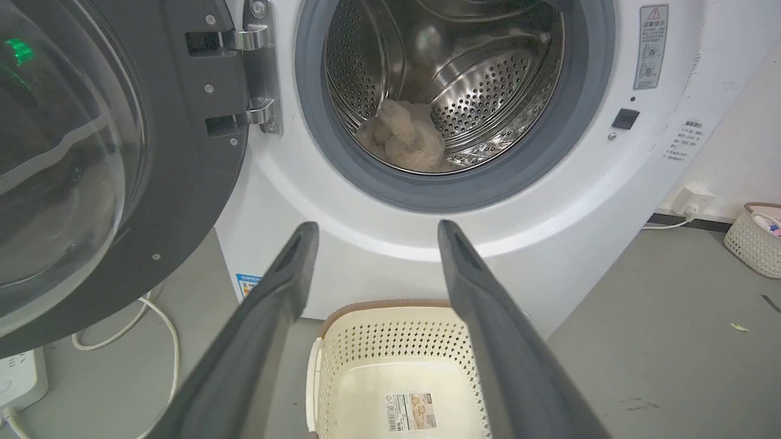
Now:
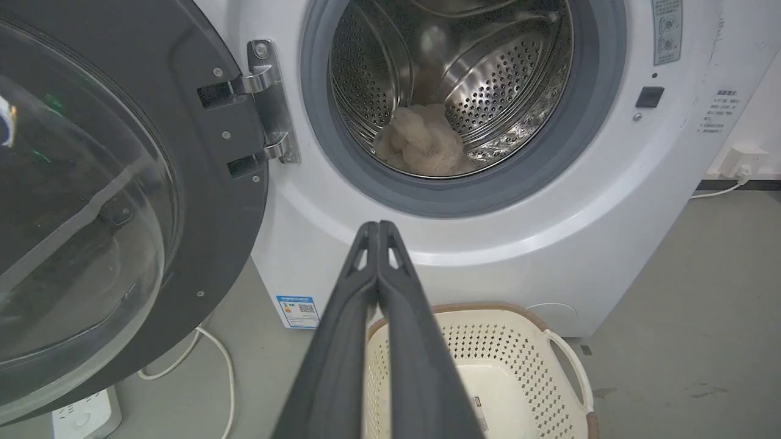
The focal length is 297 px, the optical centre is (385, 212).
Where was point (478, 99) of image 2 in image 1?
[463, 105]
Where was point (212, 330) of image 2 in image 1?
[160, 304]
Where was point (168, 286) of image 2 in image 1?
[121, 243]
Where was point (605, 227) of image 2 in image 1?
[569, 238]
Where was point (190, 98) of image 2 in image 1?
[177, 42]
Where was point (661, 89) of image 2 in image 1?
[637, 112]
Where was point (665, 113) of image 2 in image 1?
[637, 136]
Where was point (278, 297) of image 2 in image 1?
[238, 276]
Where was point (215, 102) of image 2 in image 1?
[202, 52]
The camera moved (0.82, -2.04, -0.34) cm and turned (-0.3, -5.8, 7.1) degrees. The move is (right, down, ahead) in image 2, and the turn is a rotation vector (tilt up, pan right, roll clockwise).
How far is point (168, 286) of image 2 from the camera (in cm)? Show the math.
Match in image 1: (121, 243)
Lens distortion: small
Without the rotation = (121, 243) rotated by (0.3, 5.8, -7.1) degrees = (176, 267)
Shift in y = 267 - 286 = -19 px
Pixels from centre = 267 - 212 = 55 px
Depth = (focal length * move down - pixels from centre * move ahead) / shift = (297 * (-2.04) - 55 * (-0.34)) / (-19) = (-605.88 - (-18.7)) / (-19) = -587.18 / (-19) = 30.9 cm
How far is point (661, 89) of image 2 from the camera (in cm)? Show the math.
Match in image 1: (637, 112)
Lens distortion: too large to triangulate
Depth ~ 29.3 cm
